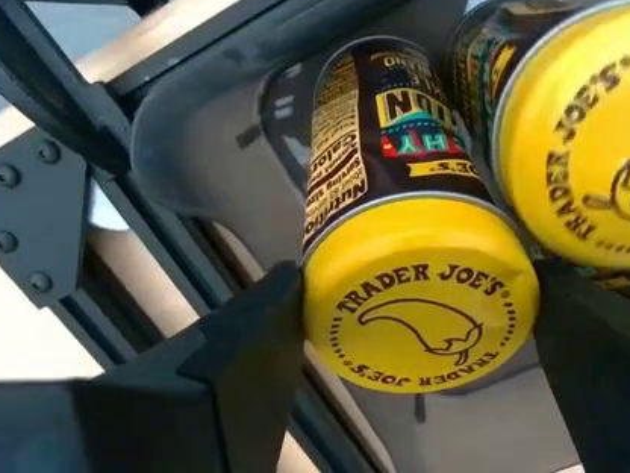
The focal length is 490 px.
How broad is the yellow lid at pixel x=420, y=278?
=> My estimate is 1.7 inches.
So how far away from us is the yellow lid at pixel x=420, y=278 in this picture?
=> About 3.4 inches.
